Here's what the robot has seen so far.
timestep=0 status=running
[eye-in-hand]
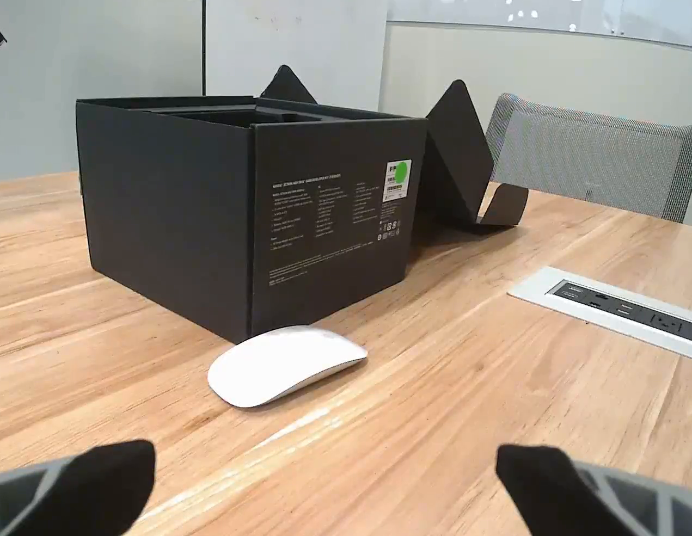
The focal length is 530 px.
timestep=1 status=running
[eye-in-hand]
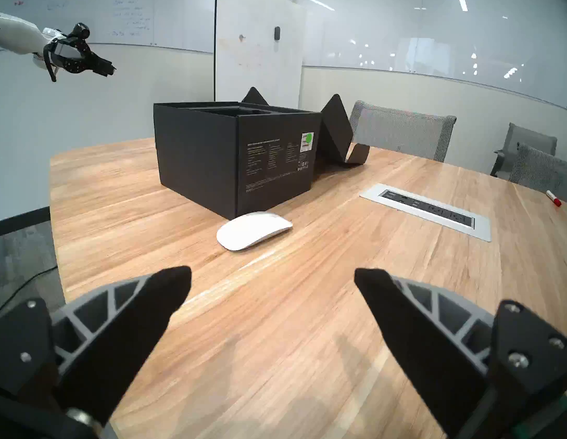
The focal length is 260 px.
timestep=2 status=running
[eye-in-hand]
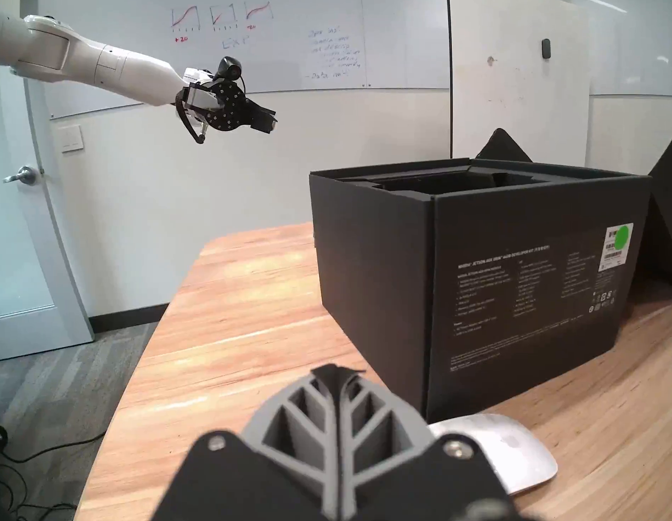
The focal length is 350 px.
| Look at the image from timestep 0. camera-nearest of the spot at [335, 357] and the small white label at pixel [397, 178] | The spot at [335, 357]. |
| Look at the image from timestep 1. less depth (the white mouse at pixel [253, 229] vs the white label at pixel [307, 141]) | The white mouse. |
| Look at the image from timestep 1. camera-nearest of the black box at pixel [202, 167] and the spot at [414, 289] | The spot at [414, 289]. |
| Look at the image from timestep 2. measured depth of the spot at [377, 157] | 86.3 inches. |
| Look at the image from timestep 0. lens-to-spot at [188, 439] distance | 10.9 inches. |
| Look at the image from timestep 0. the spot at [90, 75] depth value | 81.4 inches. |
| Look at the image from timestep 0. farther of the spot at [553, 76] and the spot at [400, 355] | The spot at [553, 76]. |
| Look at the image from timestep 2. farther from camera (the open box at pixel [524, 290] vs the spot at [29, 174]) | The spot at [29, 174]. |
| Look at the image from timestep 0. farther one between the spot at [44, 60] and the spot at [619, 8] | The spot at [619, 8]. |
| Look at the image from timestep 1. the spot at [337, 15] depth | 92.6 inches. |
